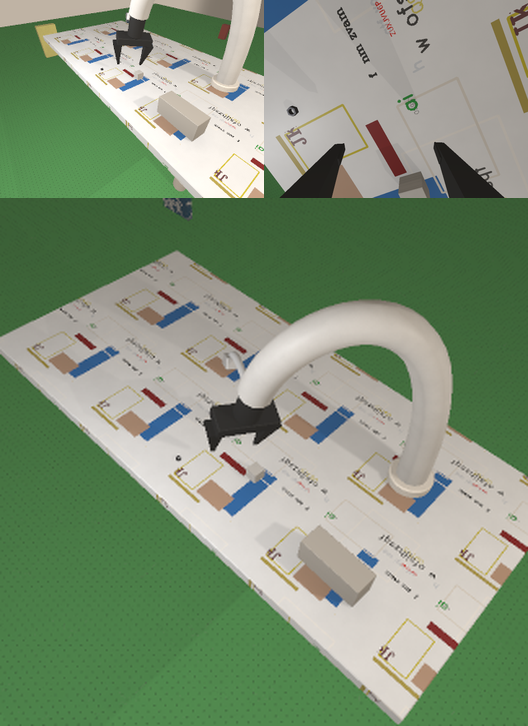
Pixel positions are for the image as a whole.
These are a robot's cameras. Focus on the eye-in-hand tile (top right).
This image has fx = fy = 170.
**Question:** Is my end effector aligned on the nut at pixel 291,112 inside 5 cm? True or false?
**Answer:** False.

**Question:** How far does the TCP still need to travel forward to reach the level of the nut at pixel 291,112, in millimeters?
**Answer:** 42

